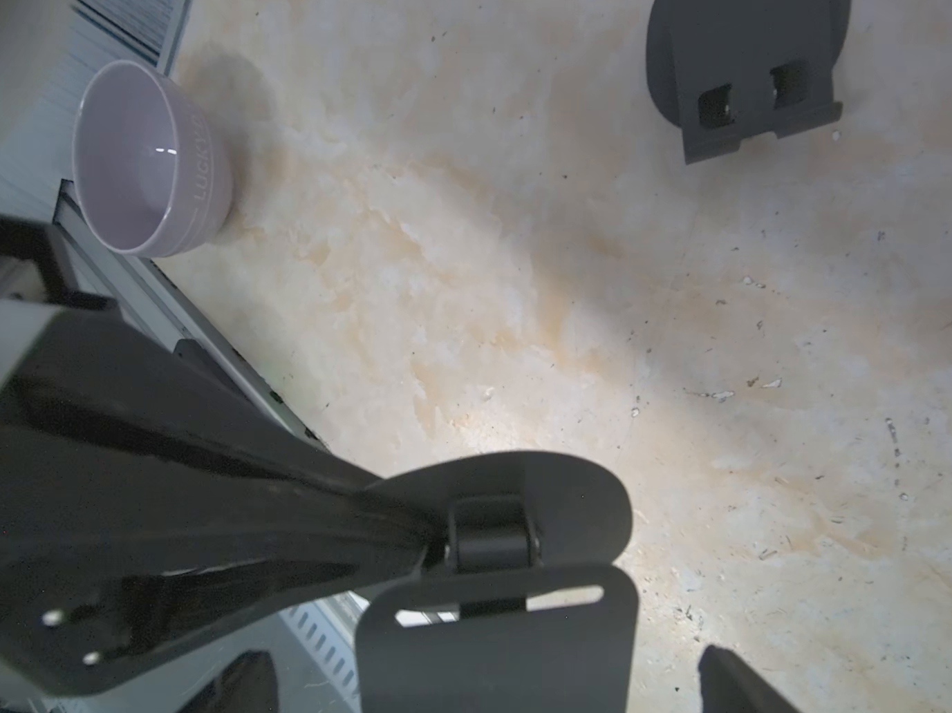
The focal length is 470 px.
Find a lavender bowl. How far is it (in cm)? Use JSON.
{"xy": [149, 156], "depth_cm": 35.4}
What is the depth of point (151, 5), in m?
0.375
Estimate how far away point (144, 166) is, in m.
0.354
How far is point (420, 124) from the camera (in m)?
0.289
